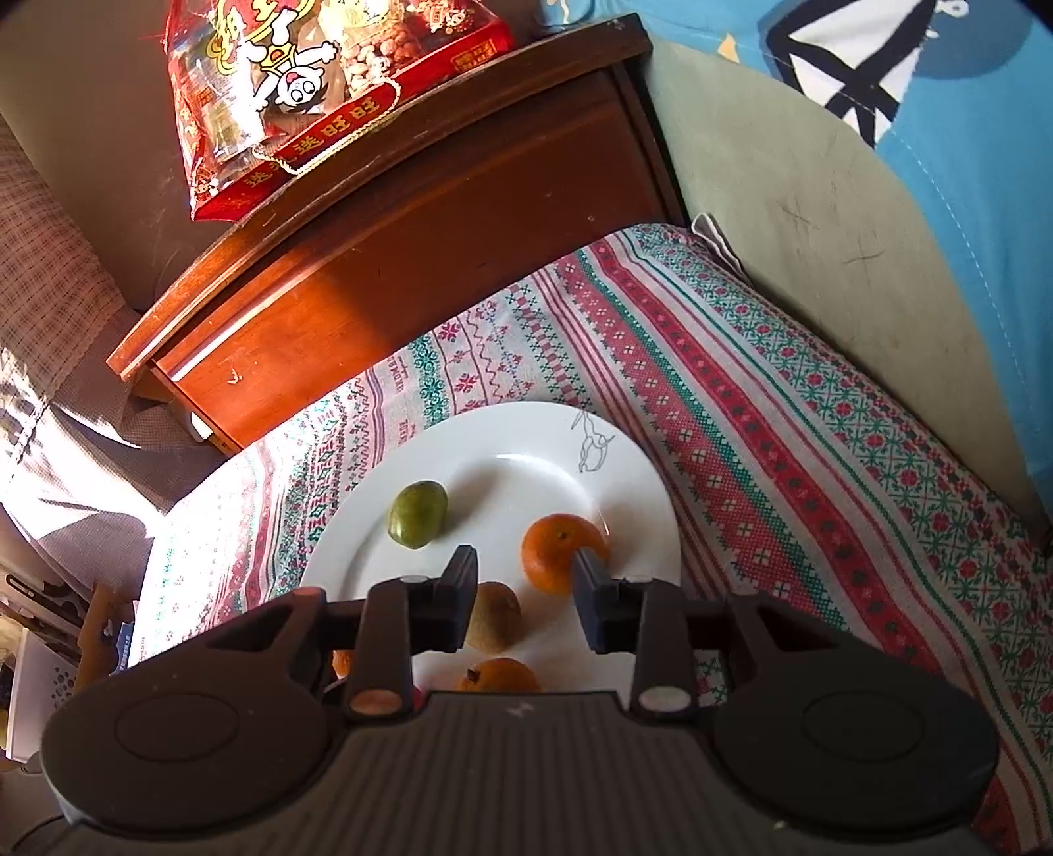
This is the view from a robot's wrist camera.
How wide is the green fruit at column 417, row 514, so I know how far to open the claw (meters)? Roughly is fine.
0.03 m

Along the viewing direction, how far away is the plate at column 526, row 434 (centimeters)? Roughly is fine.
25 cm

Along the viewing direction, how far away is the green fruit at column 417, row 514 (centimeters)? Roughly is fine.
23 cm

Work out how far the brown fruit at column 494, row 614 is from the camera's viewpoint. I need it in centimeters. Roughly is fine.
18 cm

